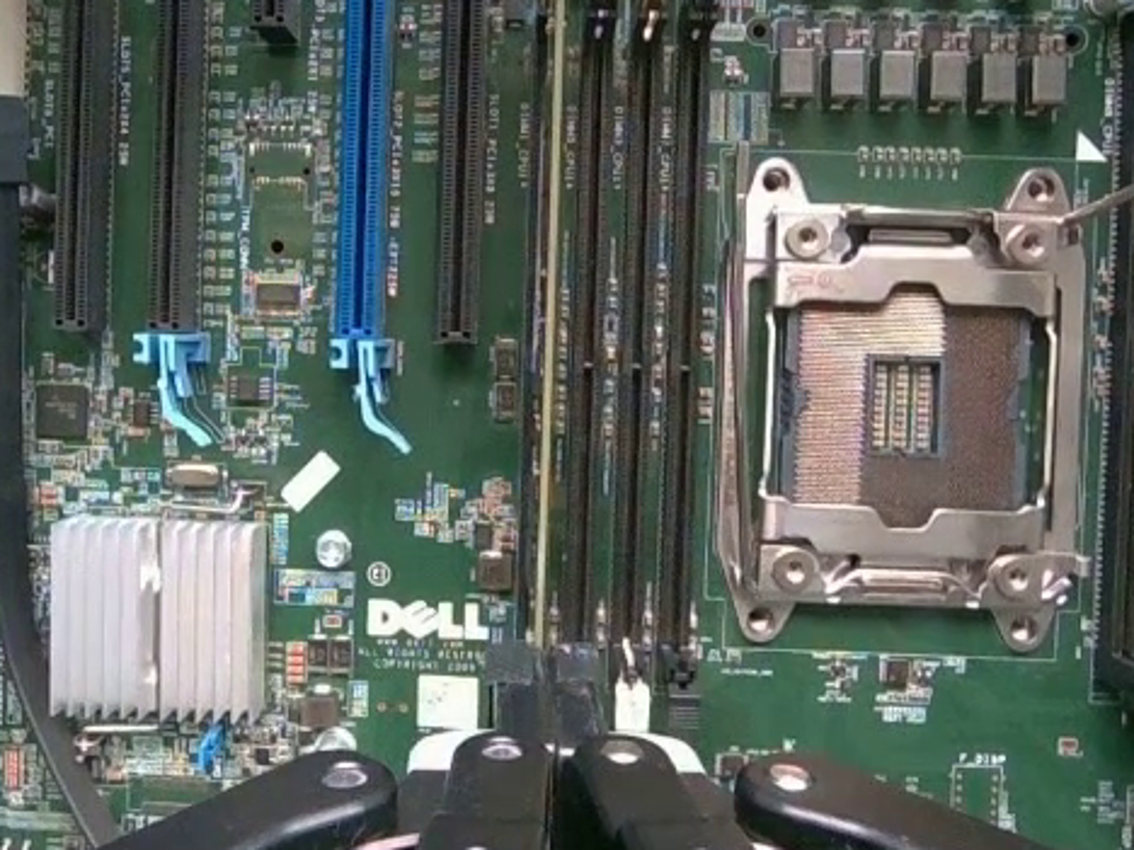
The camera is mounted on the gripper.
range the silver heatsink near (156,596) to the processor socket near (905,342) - 7 inches.
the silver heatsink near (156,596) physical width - 2 inches.
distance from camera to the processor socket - 8 inches.
